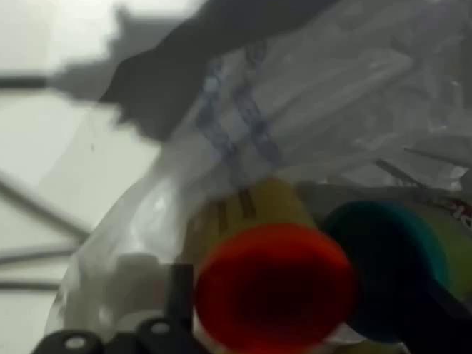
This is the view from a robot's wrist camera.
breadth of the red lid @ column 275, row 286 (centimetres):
4.6
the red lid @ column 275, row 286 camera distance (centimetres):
15.3
